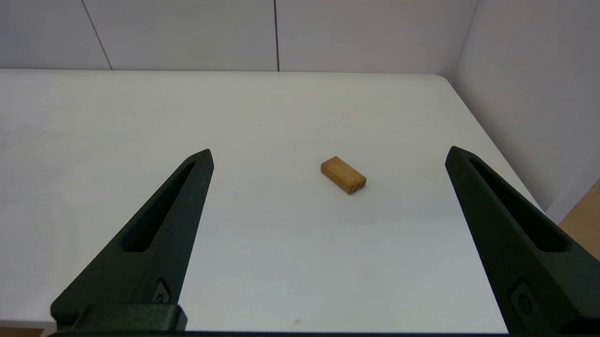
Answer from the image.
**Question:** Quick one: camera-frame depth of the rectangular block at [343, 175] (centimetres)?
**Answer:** Estimated at 39.4 cm.

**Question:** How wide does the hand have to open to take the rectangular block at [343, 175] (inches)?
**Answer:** Looks like 1.3 in.

